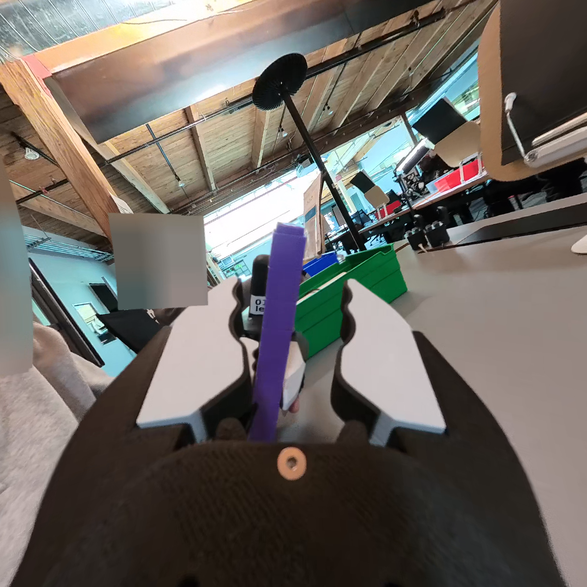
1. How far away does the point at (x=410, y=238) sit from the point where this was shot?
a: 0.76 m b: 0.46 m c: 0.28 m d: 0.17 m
a
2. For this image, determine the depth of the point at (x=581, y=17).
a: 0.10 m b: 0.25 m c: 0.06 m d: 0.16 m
b
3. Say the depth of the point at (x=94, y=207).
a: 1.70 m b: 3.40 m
a
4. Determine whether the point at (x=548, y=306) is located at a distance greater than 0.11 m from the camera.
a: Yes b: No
a
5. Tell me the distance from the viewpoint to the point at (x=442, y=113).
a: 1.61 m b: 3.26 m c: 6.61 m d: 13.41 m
a
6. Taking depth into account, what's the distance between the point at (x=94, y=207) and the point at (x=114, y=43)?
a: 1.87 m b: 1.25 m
b
